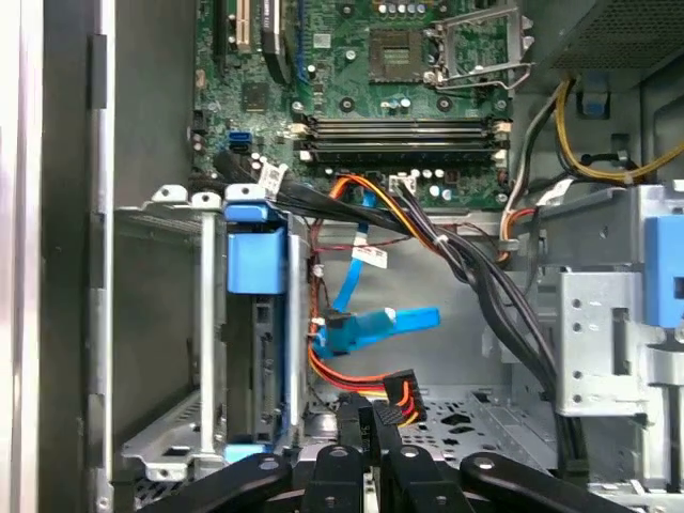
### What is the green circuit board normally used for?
Connecting a computer's components

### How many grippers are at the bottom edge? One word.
One

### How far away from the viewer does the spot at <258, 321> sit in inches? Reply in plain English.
Close to 7.5 inches.

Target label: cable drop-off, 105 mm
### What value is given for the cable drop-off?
The value given for the cable drop-off is 105 mm.

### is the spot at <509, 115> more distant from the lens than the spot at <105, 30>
Yes.

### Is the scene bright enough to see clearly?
Yes, the inside of the case is well lit and easy to see.

